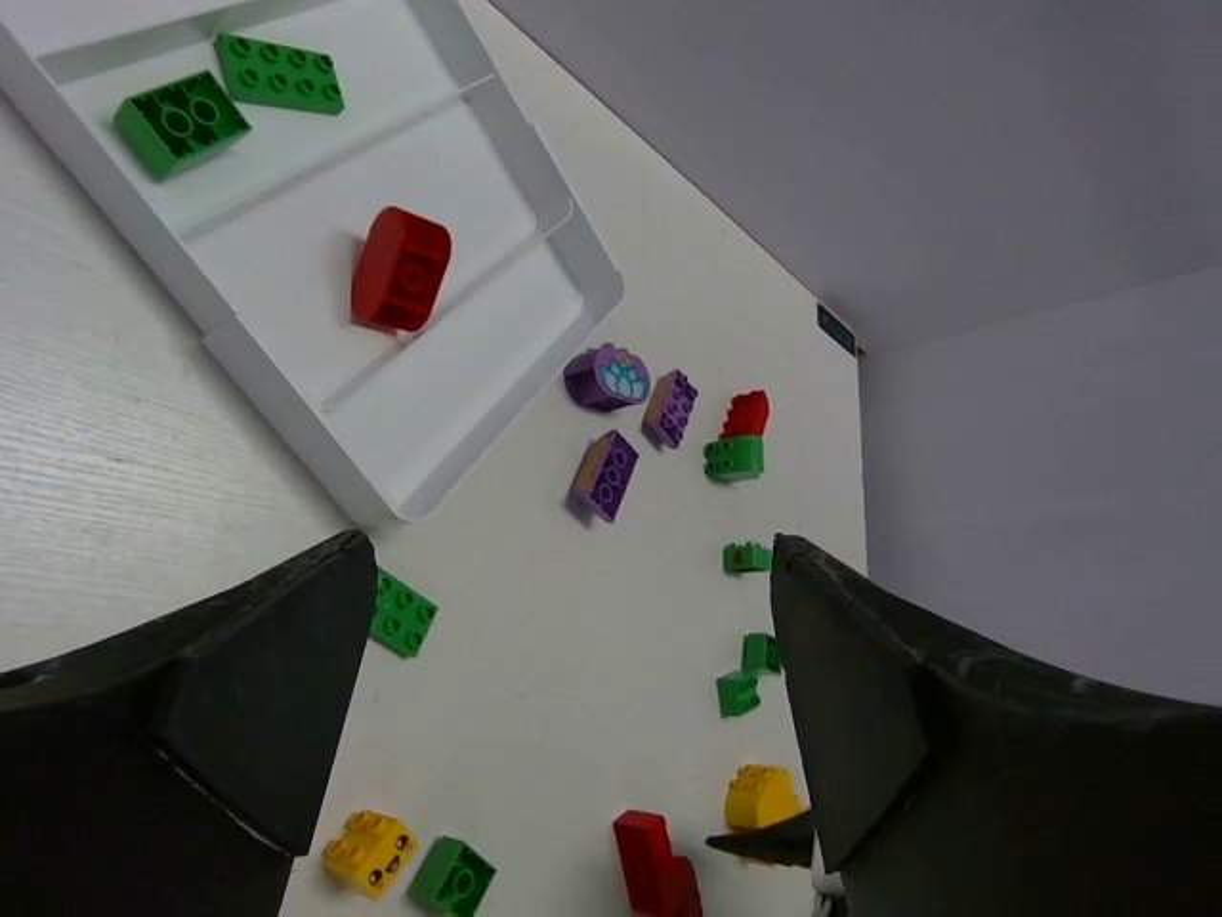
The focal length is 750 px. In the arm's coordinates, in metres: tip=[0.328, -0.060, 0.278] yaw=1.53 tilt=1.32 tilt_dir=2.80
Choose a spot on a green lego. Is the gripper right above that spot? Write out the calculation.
Green lego: pixel (176, 125)
Spot straight below the gripper: (119, 624)
Error right in the picture ≈ -0.024 m (measured parallel to the ground, though from here the point appears right of the landing spot)
Error up in the picture ≈ 0.227 m
Picture right, in the arm's axes = (cos(yaw), sin(yaw)) = (cos(1.53), sin(1.53)) = (0.041, 0.999)
Picture up, in the arm's axes = (-sin(yaw), cos(yaw)) = (-0.999, 0.041)
Move = error right · picture right + error up · picture up = -0.024 · (0.041, 0.999) + 0.227 · (-0.999, 0.041) = (-0.228, -0.015) m
Target = tip + move = (0.328, -0.060) + (-0.228, -0.015) = (0.100, -0.075) m
Distance to move = √((-0.228)² + (-0.015)²) = 0.228 m
Lined up (within 0.02 m)? 0.228 ≥ 0.02, so no
